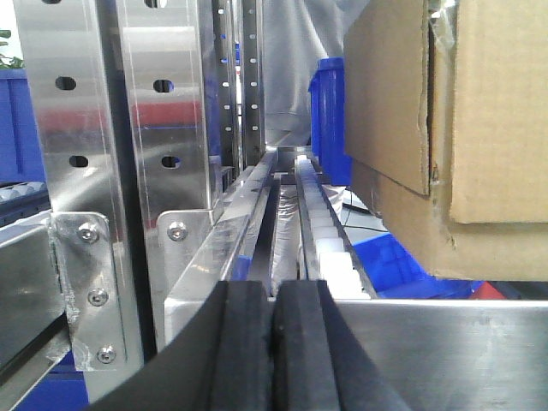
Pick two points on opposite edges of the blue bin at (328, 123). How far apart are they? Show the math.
Actual size ≈ 18.3 cm
Edges: (323, 59), (334, 184)
Apparent size = √((334 - 323)² + (184 - 59)²) = 125 px
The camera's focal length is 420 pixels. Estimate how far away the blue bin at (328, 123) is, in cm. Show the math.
Distance = focal length · actual size / apparent size = 420 · 18.3 / 125 = 61.5 cm
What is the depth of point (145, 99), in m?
0.261
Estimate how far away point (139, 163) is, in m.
0.273
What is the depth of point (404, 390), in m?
0.177
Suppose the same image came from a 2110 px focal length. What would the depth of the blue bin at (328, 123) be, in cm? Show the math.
Distance = focal length · actual size / apparent size = 2110 · 18.3 / 125 = 308.9 cm
